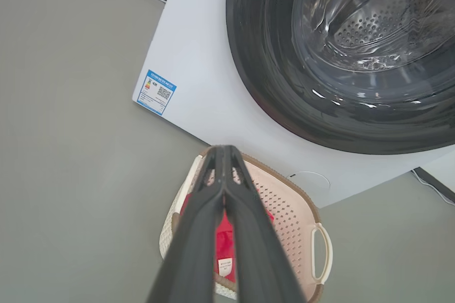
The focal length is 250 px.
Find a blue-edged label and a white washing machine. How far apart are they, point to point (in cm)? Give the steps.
Blue-edged label: at (158, 88), depth ~ 61.8 cm
White washing machine: at (343, 56), depth ~ 45.7 cm
Gap in the image plane ~ 39.3 cm
Depth gap = 61.8 - 45.7 = 16.1 cm
Total distance = sqrt(gap in the image plane**2 + depth gap**2) = sqrt(39.3**2 + 16.1**2) = 42.5 cm
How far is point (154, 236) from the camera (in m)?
0.519
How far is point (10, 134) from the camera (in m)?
0.488
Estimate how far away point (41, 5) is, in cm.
71.4
